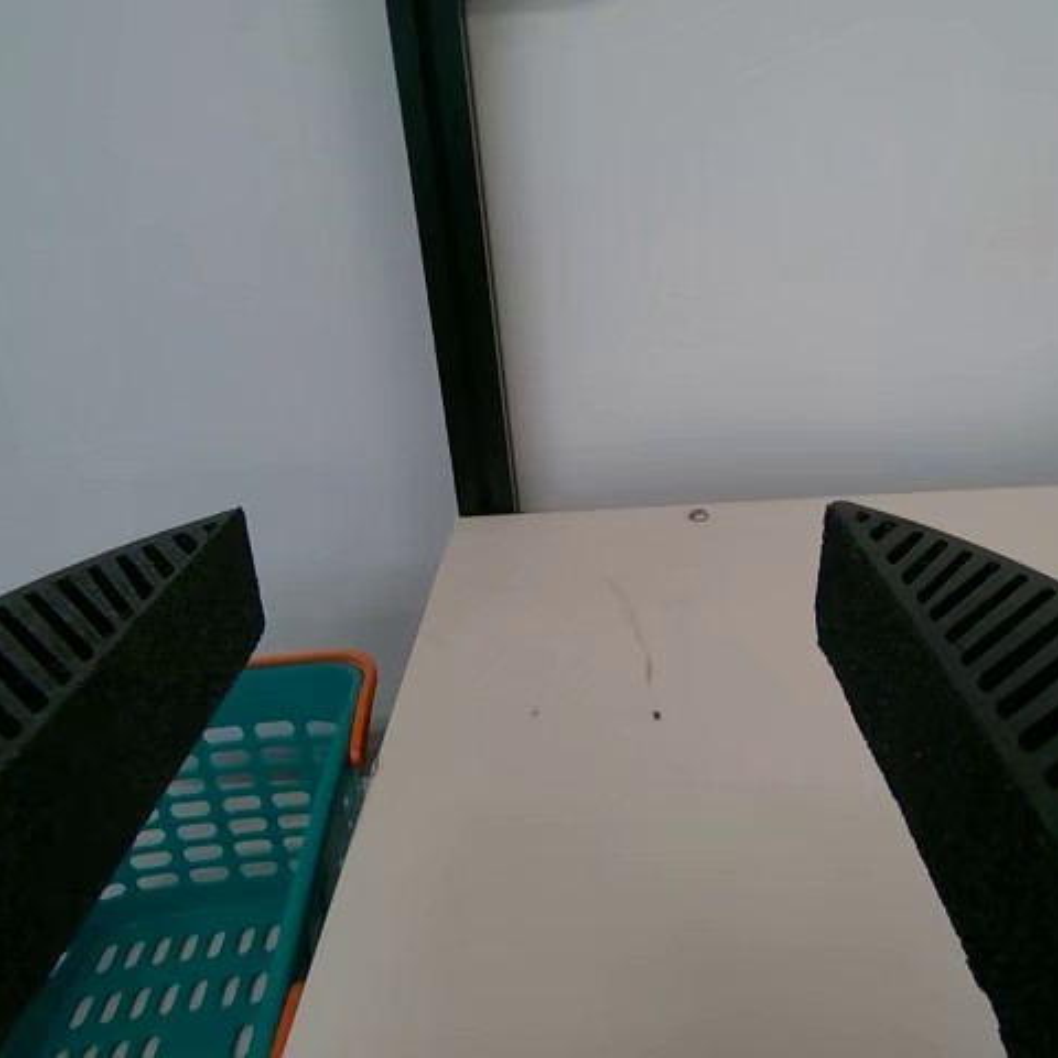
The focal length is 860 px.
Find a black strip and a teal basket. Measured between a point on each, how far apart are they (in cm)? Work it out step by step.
Black strip: at (441, 98), depth ≈ 49.5 cm
Teal basket: at (181, 964), depth ≈ 56.4 cm
Gap in the image plane ≈ 57.0 cm
Depth gap = 56.4 - 49.5 = 6.9 cm
Distance = √(gap in the image plane² + depth gap²) = √(57.0² + 6.9²) = 57.4 cm
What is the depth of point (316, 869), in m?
0.367
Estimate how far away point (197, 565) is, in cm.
11.3
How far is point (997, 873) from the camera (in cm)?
8.0
